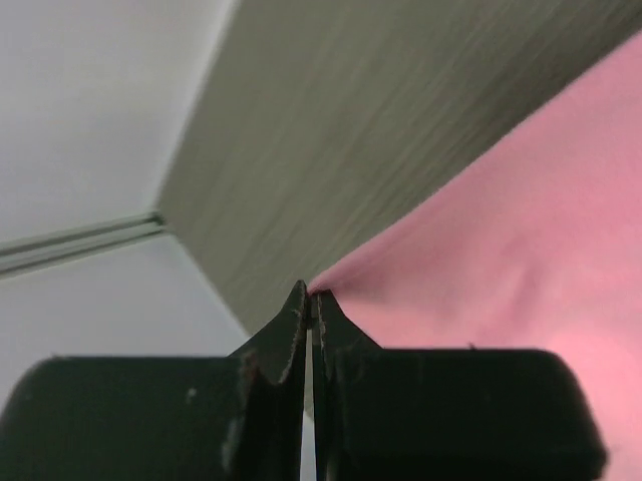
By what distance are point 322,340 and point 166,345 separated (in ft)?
1.504

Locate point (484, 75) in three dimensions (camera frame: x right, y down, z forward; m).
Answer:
(0.110, -0.114, 0.266)

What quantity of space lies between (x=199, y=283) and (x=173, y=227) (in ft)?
0.275

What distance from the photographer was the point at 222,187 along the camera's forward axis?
0.452 metres

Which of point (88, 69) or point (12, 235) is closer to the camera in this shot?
point (88, 69)

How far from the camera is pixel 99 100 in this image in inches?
14.95

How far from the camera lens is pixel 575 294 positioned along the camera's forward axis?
0.217 metres

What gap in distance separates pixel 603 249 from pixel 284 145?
0.275 m

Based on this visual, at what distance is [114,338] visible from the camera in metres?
0.464

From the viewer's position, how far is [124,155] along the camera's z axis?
1.503ft

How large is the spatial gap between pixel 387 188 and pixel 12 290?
0.426 meters

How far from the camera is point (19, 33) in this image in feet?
0.964

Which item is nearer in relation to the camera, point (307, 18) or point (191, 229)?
point (307, 18)

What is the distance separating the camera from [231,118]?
41.6cm

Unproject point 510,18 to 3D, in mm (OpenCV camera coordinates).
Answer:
(120, -143, 249)

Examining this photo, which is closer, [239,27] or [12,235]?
[239,27]

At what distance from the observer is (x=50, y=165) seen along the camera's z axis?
15.80 inches

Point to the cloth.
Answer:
[522, 252]
